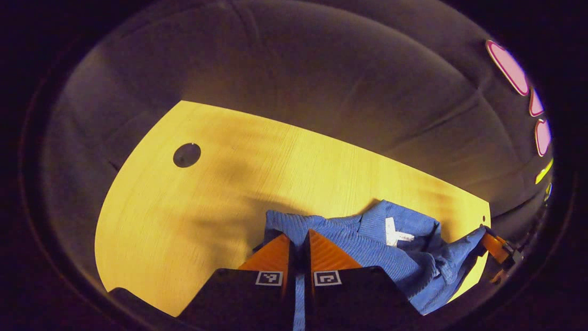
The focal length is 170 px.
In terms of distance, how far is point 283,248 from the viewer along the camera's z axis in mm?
111

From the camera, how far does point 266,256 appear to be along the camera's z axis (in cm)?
10.0

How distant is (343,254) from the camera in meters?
0.097

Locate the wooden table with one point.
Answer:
(197, 214)

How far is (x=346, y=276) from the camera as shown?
6.8 cm

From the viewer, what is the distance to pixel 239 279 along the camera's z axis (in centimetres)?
6.7

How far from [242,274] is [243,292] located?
16 millimetres

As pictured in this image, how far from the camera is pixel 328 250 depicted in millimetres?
103

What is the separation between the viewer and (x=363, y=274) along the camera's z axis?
2.62 inches

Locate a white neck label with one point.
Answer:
(395, 233)

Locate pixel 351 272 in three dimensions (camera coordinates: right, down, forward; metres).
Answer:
(0.031, 0.065, 0.071)

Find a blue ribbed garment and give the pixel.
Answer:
(384, 251)

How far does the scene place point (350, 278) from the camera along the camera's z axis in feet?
0.215

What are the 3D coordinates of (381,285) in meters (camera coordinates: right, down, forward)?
(0.042, 0.066, 0.054)
